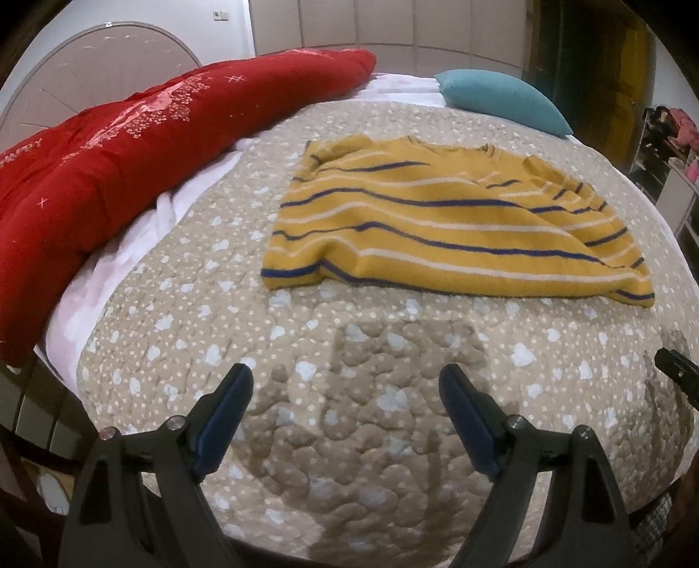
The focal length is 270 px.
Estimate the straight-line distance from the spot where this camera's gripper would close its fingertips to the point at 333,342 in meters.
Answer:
0.04

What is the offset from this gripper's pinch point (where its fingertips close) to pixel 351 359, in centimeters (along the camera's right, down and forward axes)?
(0.4, 0.5, 2.6)

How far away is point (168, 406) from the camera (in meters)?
0.13

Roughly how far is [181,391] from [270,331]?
0.07m

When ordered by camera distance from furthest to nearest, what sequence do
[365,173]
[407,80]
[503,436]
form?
[407,80] > [365,173] > [503,436]

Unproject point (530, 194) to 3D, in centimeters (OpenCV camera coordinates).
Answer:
(17.8, -9.4, 20.2)

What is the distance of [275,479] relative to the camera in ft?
0.37

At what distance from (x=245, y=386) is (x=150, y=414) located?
0.10 meters

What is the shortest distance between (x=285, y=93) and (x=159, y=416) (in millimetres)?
588

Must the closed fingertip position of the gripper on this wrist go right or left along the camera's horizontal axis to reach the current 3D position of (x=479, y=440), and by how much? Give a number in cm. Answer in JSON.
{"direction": "right", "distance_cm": 4.4}

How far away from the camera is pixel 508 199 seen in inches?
8.03

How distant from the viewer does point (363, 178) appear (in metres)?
0.23

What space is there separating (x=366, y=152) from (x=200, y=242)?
0.19 m

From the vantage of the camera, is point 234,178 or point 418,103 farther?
point 418,103

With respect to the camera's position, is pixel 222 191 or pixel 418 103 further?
pixel 418 103

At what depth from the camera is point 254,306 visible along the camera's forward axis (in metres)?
0.18

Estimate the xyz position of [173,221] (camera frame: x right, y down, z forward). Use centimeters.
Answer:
(-21.5, -8.8, 27.6)

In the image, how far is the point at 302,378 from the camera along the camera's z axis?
5.85 inches

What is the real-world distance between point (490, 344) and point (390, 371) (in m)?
0.07

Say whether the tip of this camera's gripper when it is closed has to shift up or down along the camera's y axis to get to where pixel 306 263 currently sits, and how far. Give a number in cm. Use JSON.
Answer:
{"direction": "up", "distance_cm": 5.5}

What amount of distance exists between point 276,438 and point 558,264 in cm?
23.0

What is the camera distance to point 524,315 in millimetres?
169

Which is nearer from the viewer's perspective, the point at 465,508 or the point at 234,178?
the point at 465,508

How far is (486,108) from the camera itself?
1.821ft

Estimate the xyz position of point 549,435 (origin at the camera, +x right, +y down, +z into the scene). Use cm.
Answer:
(6.5, 4.6, 5.9)

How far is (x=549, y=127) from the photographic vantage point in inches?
19.75

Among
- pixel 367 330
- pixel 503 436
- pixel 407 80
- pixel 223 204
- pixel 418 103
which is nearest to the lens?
pixel 503 436
